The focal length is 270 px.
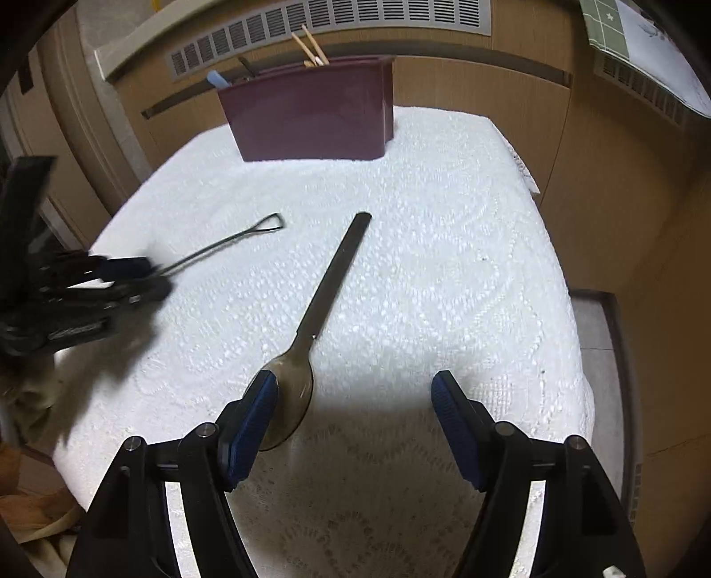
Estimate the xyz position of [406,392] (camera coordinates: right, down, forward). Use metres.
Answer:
(0.025, 0.043, 0.123)

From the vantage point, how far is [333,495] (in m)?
0.098

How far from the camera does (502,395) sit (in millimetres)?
115

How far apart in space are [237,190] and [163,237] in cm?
9.2

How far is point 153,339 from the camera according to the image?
15.6 centimetres

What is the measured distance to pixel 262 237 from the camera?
0.652 feet

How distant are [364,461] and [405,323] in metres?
0.074

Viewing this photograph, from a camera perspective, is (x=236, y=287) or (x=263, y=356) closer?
(x=263, y=356)

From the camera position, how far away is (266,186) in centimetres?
24.5

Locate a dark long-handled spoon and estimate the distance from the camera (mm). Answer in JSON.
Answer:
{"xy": [325, 301], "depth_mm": 158}

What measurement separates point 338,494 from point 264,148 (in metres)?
0.324

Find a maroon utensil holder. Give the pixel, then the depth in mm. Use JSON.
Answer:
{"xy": [311, 111], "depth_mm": 216}

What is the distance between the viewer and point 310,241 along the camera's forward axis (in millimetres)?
189

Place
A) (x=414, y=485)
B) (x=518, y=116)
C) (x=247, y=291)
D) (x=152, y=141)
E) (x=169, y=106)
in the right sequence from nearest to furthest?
1. (x=414, y=485)
2. (x=247, y=291)
3. (x=518, y=116)
4. (x=169, y=106)
5. (x=152, y=141)

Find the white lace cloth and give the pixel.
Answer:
(444,266)

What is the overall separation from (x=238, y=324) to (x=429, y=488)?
0.450 ft

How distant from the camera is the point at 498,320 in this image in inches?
5.44

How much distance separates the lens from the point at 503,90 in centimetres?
29.0

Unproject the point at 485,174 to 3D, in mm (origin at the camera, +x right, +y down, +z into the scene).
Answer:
(127, -123, 223)

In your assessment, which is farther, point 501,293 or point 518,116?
point 518,116
